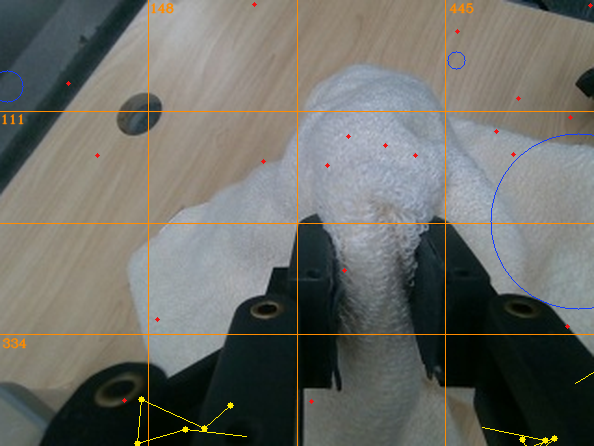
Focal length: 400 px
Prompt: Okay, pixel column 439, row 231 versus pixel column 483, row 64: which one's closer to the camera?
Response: pixel column 439, row 231

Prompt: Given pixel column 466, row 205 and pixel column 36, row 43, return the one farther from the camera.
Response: pixel column 36, row 43

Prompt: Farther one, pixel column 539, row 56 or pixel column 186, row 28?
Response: pixel column 186, row 28

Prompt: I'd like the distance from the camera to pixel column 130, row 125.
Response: 41.7 cm

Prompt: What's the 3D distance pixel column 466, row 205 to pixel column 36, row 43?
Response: 163.2 cm

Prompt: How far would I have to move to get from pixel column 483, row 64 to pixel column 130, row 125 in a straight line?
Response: 34.2 cm

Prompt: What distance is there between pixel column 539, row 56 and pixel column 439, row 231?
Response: 33.7 cm

